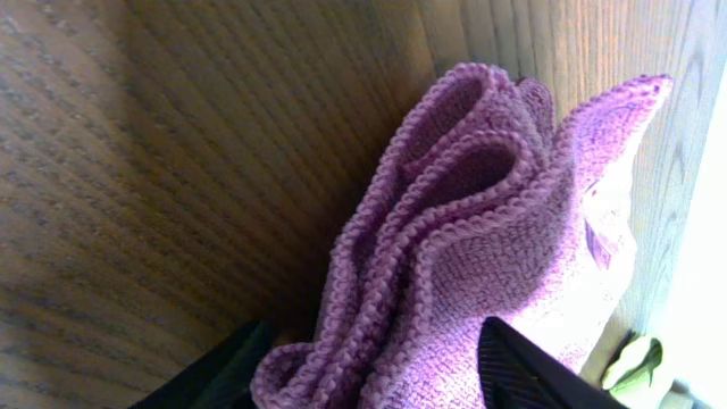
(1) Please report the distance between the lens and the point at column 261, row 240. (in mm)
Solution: Approx. 87mm.
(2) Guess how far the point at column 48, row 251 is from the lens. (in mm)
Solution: Approx. 61mm.
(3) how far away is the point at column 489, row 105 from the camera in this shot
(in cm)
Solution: Approx. 8.4cm.
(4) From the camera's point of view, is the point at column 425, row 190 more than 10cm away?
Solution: No.
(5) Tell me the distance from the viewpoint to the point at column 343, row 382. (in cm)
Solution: Approx. 6.8cm.
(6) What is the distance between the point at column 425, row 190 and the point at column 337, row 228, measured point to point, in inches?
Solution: Approx. 1.1in.
